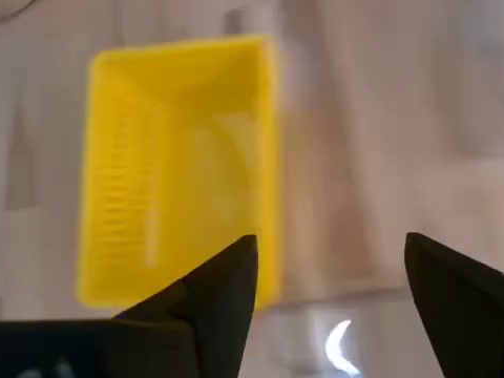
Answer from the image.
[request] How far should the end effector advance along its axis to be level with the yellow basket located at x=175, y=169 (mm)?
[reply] about 156 mm
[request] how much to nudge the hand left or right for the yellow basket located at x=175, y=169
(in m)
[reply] left: 0.110 m
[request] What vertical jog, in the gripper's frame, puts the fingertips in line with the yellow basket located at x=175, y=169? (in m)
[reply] down: 0.023 m
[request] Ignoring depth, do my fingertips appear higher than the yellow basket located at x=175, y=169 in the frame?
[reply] no
